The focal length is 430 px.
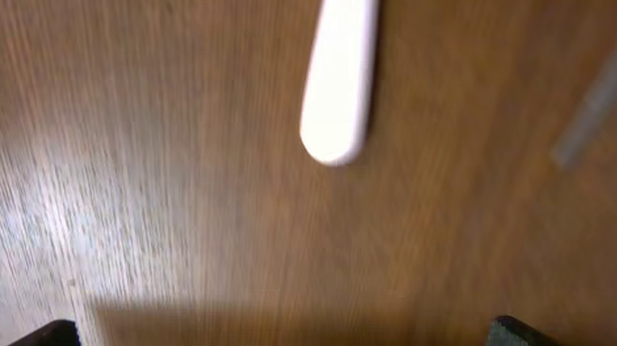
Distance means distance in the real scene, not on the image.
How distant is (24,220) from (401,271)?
0.567 ft

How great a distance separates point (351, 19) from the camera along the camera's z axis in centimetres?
14.4

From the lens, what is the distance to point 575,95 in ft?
0.49

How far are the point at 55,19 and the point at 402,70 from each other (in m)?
0.12

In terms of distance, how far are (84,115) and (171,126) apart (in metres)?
0.04

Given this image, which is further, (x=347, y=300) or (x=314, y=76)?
(x=347, y=300)

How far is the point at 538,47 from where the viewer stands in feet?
0.47

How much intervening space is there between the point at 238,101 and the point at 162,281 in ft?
0.32

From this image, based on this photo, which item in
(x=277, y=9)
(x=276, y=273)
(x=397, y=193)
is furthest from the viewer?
(x=276, y=273)

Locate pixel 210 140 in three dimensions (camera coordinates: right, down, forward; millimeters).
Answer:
(-38, -12, 166)

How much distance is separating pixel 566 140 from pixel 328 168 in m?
0.09

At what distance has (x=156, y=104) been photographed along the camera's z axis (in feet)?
0.53

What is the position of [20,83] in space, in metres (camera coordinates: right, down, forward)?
(-0.113, -0.035, 0.161)

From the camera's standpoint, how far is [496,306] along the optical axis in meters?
0.19

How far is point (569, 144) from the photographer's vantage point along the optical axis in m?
0.16

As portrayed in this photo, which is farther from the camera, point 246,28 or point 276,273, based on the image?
point 276,273

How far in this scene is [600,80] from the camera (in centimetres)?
14.8

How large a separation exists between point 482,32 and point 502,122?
33mm

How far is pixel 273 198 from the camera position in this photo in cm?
17.5

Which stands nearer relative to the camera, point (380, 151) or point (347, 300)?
point (380, 151)

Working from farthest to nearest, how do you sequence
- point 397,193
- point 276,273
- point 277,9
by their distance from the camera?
point 276,273 > point 397,193 > point 277,9

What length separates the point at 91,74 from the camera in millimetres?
158

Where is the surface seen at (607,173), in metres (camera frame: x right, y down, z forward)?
(0.110, 0.000, 0.161)
